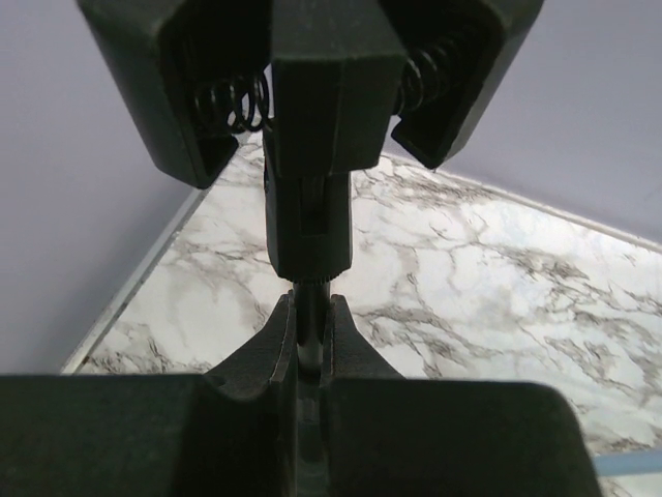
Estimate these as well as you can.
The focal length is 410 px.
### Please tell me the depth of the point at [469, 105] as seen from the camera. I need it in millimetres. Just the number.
75

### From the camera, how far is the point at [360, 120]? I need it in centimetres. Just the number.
6.6

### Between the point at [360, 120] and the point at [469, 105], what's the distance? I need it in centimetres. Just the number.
2.3

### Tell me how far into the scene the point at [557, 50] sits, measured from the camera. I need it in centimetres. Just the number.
36.0

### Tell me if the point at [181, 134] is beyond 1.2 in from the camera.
Yep.

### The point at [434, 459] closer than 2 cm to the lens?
Nope.

